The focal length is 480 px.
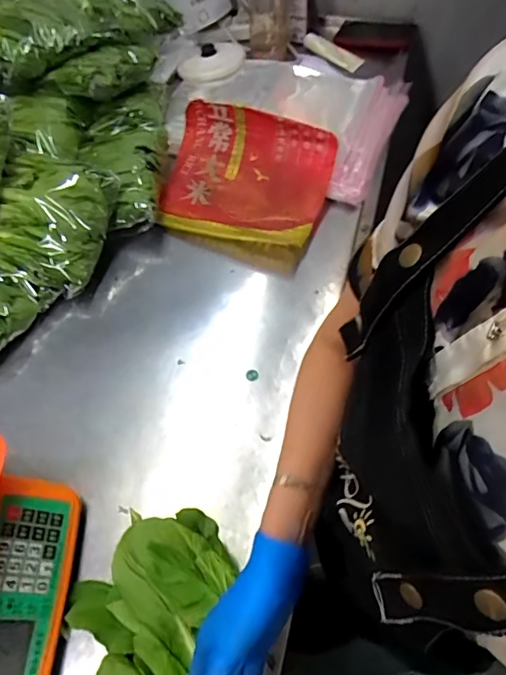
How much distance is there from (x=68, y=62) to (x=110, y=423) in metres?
0.659

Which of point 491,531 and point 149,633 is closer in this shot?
point 491,531

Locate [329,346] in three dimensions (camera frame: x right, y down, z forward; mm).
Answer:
(76, 9, 474)

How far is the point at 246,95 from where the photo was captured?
3.581 feet

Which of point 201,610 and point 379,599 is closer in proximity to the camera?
point 379,599

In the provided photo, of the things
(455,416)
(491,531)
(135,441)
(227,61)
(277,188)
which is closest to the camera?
(491,531)

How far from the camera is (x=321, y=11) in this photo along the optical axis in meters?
1.025

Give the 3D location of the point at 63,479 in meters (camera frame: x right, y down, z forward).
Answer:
(-0.235, 0.175, 0.594)

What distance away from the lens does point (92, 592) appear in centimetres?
52.4

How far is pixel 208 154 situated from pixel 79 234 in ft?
0.975

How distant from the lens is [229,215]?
81.5cm

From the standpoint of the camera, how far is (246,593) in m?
0.389

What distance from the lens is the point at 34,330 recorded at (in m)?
0.733

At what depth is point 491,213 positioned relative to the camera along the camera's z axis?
0.251 metres

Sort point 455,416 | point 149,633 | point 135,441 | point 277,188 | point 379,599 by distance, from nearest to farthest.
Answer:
point 455,416, point 379,599, point 149,633, point 135,441, point 277,188

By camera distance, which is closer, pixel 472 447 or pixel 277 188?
pixel 472 447

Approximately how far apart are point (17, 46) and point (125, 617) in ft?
3.041

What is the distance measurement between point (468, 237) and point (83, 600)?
52.1cm

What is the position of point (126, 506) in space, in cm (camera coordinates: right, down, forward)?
(-15.4, 20.6, 58.5)

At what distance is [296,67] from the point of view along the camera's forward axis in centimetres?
95.1

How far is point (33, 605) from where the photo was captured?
1.619 ft

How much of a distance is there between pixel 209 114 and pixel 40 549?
71.1cm

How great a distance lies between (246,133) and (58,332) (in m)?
0.458
